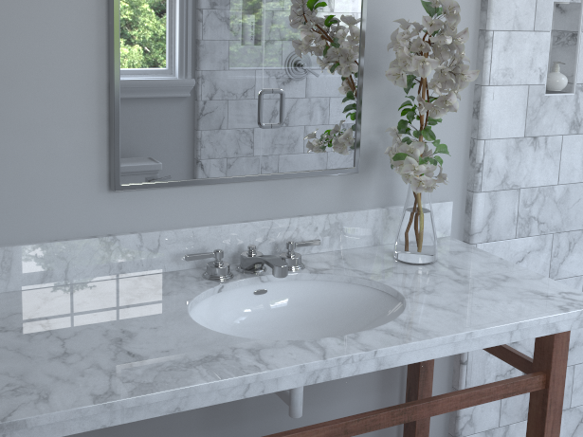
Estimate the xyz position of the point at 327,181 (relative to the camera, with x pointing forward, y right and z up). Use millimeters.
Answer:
(2332, 100, 103)

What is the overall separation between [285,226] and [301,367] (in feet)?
2.24

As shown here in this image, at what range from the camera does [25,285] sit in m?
1.99

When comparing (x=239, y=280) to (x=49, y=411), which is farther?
(x=239, y=280)

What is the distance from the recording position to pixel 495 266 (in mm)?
2285

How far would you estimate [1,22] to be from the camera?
183 cm

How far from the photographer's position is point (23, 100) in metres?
1.90

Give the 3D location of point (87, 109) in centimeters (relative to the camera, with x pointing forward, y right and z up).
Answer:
(197, -48, 26)

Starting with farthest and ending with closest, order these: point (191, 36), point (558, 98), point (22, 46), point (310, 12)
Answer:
point (558, 98), point (310, 12), point (191, 36), point (22, 46)

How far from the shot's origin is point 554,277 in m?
4.73

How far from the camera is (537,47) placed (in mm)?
5193

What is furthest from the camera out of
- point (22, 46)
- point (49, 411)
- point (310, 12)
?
point (310, 12)

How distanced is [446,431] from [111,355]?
4.81 feet

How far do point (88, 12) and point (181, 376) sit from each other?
0.88m

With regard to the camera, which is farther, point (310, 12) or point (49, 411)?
point (310, 12)

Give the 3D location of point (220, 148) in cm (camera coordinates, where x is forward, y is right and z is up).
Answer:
(213, -18, 18)

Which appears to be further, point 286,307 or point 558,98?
point 558,98

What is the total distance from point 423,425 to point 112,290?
1.10 metres

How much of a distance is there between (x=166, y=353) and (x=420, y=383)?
1086mm

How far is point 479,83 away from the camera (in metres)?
2.47

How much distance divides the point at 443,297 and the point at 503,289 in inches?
7.0

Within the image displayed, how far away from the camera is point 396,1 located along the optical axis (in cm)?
229

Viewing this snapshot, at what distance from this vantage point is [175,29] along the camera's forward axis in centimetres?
199
